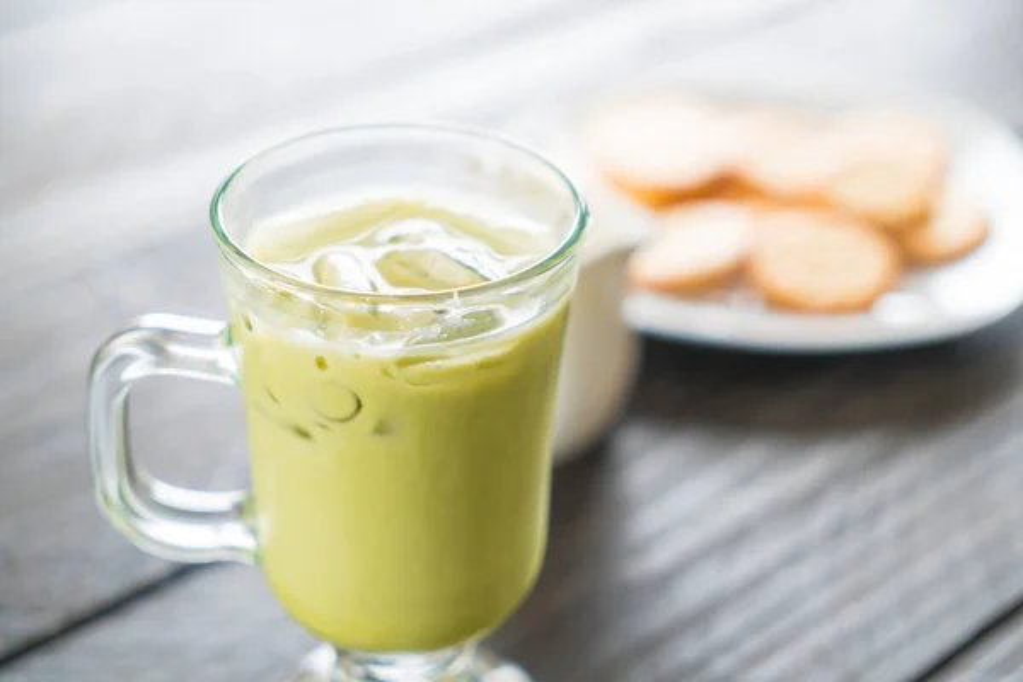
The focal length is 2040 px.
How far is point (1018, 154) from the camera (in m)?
0.707
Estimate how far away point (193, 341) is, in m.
0.453
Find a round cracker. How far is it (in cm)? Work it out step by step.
Pixel: (822, 263)
Endpoints: (751, 256), (899, 270)
Apparent size = √((899 − 751)² + (270 − 256)²) = 149 px
Physical size ≈ 4.6 cm
Depth = focal length × physical size ÷ apparent size = 2040 × 4.6 ÷ 149 = 63.0 cm
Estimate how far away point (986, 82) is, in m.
0.795
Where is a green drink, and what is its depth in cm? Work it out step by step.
Pixel: (401, 430)
Endpoints: (398, 198), (401, 648)
Apparent size = √((401 − 398)² + (648 − 198)²) = 450 px
Physical size ≈ 9.8 cm
Depth = focal length × physical size ÷ apparent size = 2040 × 9.8 ÷ 450 = 44.4 cm
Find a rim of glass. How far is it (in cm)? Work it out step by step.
Pixel: (404, 297)
Endpoints: (210, 219), (589, 212)
Apparent size = √((589 − 210)² + (219 − 212)²) = 379 px
Physical size ≈ 7.9 cm
Depth = focal length × physical size ÷ apparent size = 2040 × 7.9 ÷ 379 = 42.5 cm
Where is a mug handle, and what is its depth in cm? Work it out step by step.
Pixel: (120, 471)
Endpoints: (140, 317), (181, 560)
Apparent size = √((181 − 140)² + (560 − 317)²) = 246 px
Physical size ≈ 5.6 cm
Depth = focal length × physical size ÷ apparent size = 2040 × 5.6 ÷ 246 = 46.4 cm
